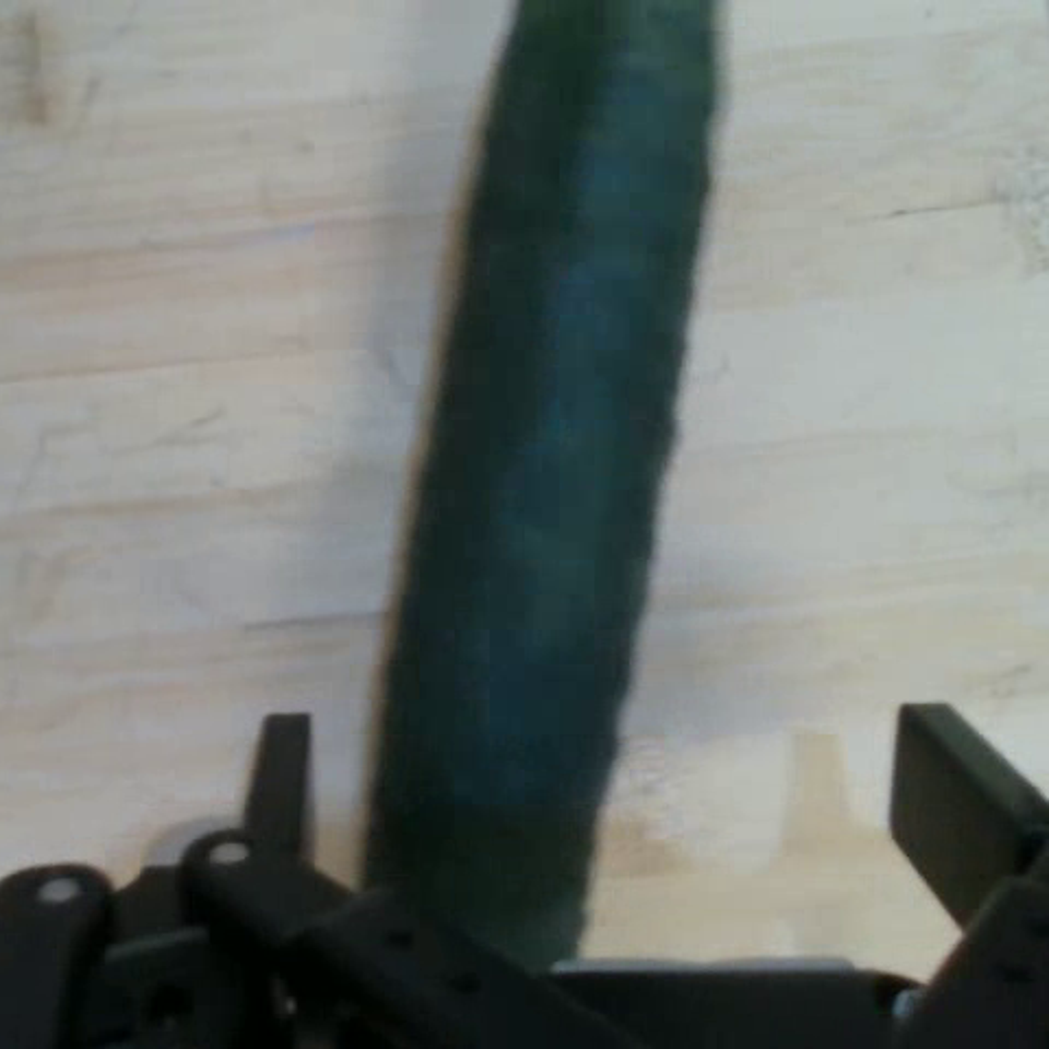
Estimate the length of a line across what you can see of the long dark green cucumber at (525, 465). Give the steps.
Real size ≈ 3.9 cm
Edge pixels: (427, 448), (659, 489)
Apparent size = √((659 − 427)² + (489 − 448)²) = 236 px
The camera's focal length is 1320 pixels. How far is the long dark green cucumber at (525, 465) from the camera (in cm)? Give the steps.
Distance = focal length × real size ÷ apparent size = 1320 × 3.9 ÷ 236 = 21.8 cm
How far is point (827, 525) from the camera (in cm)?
21.9
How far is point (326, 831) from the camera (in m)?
0.215
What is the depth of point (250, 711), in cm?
21.9
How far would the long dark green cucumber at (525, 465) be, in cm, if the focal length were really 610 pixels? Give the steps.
Distance = focal length × real size ÷ apparent size = 610 × 3.9 ÷ 236 = 10.1 cm
